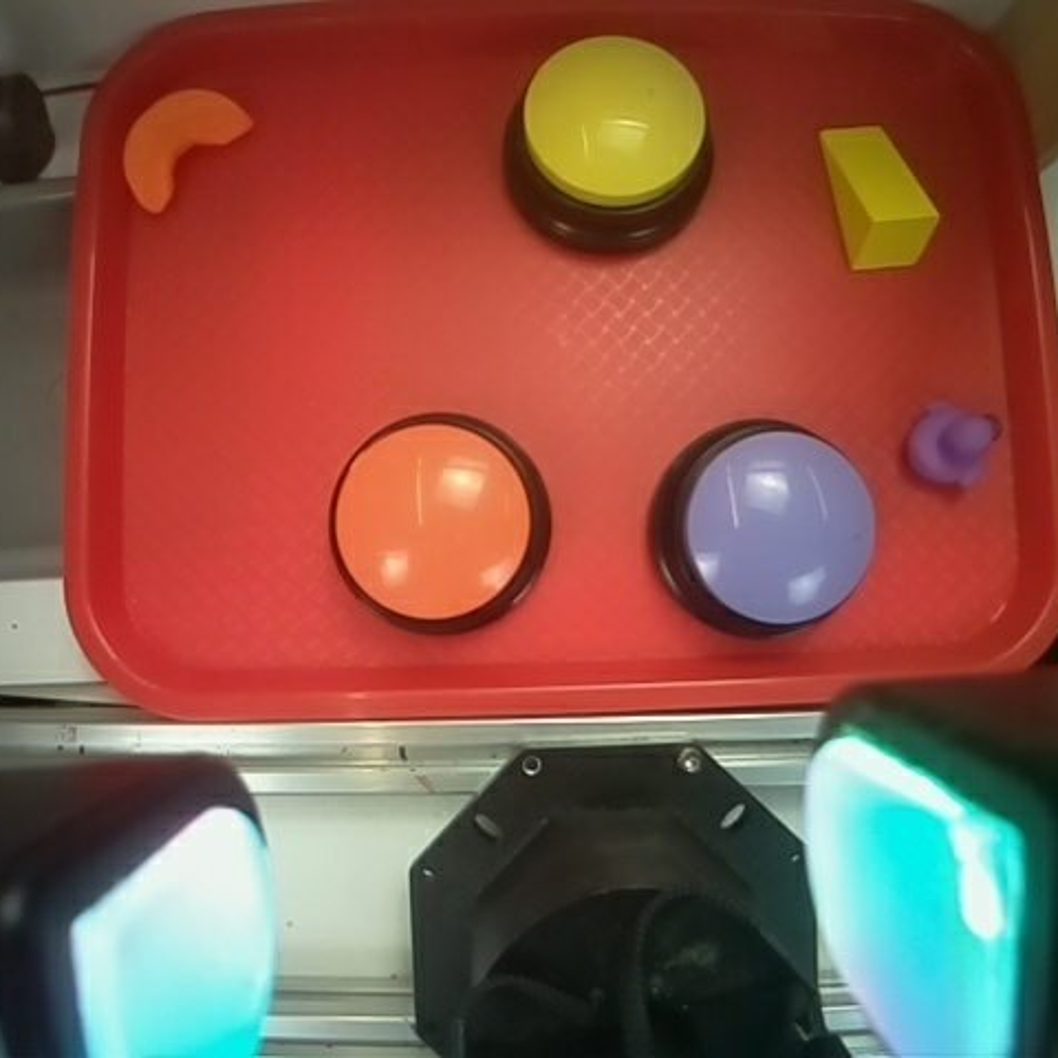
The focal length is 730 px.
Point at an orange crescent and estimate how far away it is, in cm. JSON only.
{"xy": [177, 144], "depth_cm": 30.7}
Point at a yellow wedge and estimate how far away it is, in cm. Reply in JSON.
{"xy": [880, 197], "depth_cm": 29.1}
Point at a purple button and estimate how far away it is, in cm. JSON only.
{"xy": [765, 530], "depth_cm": 26.5}
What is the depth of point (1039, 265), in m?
0.29
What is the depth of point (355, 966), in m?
0.29
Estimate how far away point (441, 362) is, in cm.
30.6
